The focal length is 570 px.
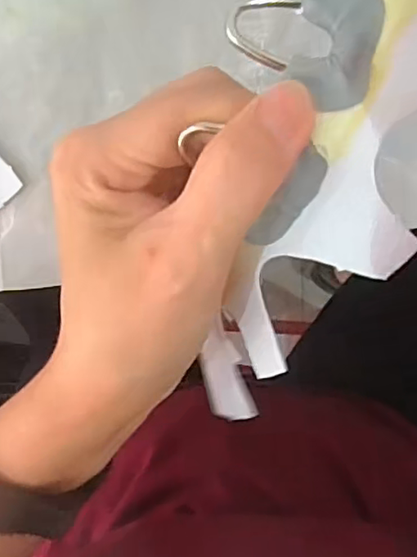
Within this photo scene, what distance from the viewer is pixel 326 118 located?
158 millimetres

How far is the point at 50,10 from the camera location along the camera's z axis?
0.28m

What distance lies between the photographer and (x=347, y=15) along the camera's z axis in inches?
6.24

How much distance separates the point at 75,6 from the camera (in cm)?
28.0

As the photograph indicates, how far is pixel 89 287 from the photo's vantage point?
0.16 meters

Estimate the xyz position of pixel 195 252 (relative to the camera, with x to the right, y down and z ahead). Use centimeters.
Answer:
(-0.4, -0.6, 14.7)

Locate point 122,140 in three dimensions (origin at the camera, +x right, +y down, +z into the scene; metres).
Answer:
(-0.025, -0.038, 0.158)

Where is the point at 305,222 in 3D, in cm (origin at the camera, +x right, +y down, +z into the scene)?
(2.6, -1.6, 17.1)

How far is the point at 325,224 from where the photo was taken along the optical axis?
0.17 metres

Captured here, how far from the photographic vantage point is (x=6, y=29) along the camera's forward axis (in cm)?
27.9

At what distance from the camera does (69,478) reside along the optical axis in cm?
19.8

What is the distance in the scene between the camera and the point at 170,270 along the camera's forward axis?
0.15m
